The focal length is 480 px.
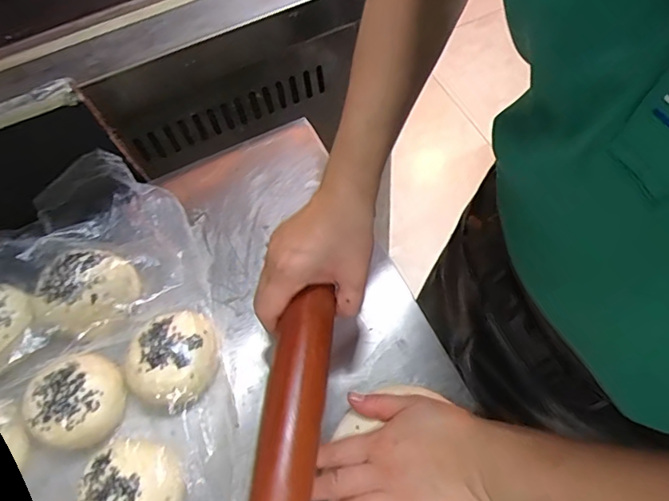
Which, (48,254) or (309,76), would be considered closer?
(48,254)

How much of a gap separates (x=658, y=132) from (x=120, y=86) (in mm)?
551

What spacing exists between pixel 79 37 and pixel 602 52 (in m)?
0.595

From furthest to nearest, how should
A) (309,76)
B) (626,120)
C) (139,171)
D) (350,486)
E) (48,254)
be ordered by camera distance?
(309,76)
(139,171)
(48,254)
(350,486)
(626,120)

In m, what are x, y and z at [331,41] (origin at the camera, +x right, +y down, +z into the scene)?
(-0.004, -0.271, 0.624)

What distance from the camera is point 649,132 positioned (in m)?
0.161

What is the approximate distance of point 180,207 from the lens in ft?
1.734

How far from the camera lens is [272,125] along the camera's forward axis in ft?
2.321

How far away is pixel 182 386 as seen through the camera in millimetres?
412

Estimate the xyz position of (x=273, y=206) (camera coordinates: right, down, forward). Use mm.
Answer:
(-67, -48, 526)

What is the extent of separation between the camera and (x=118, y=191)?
54.4cm

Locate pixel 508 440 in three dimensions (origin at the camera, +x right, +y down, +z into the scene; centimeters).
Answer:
(12.0, 13.2, 33.4)

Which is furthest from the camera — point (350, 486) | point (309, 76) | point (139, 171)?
point (309, 76)

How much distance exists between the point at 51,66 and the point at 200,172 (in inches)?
8.60

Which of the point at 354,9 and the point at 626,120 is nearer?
the point at 626,120

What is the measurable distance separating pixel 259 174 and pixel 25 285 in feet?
0.846

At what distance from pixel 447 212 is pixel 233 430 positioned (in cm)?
126.9

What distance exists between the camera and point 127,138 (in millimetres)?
618

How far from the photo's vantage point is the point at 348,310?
14.99 inches

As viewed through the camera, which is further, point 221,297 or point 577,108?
point 221,297

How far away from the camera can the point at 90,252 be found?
473 millimetres

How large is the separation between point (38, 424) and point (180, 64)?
0.401 m

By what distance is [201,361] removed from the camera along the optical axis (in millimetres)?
425
